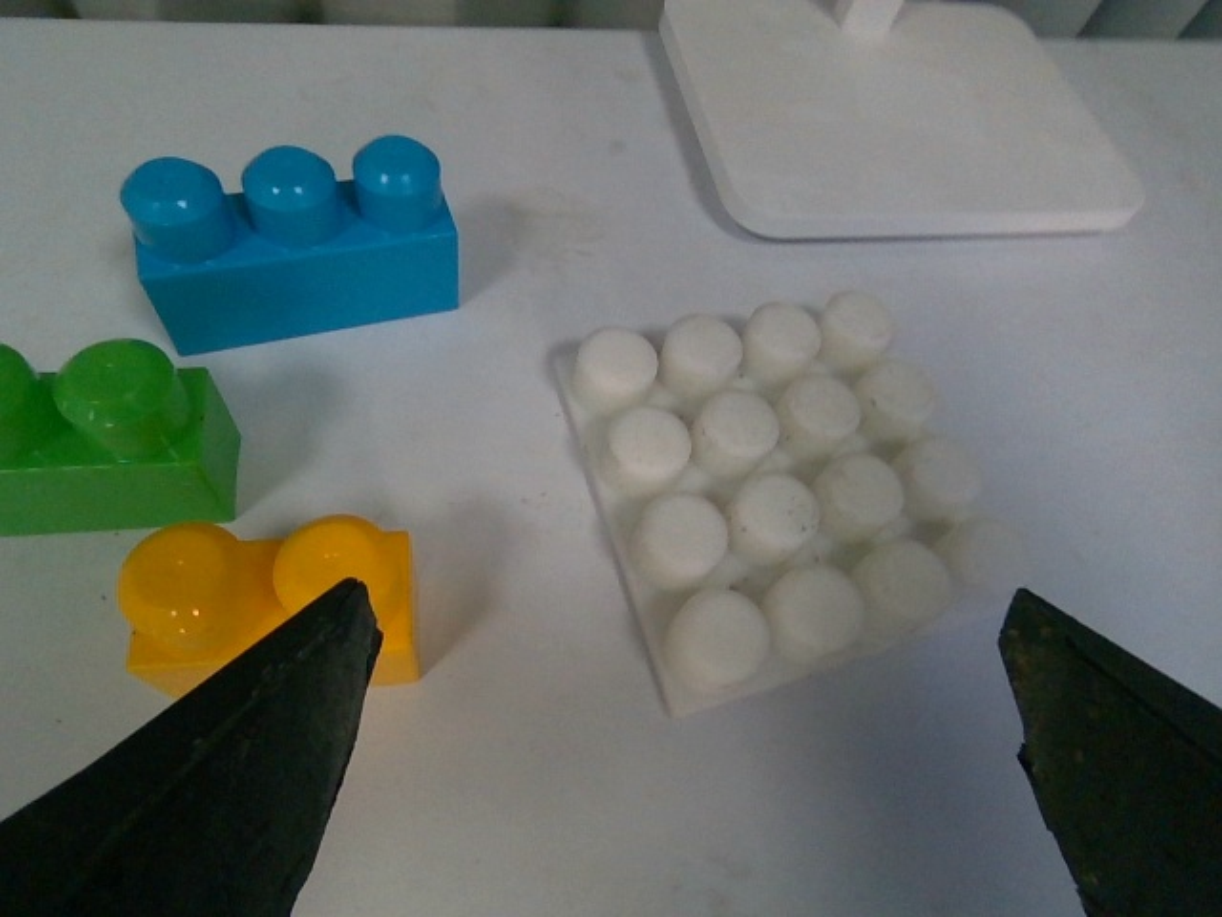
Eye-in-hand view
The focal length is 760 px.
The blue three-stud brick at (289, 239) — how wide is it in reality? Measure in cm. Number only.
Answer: 6.2
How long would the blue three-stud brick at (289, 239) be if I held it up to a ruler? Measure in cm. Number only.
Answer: 9.5
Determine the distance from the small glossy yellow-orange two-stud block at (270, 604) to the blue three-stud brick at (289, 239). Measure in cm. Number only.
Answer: 11.7
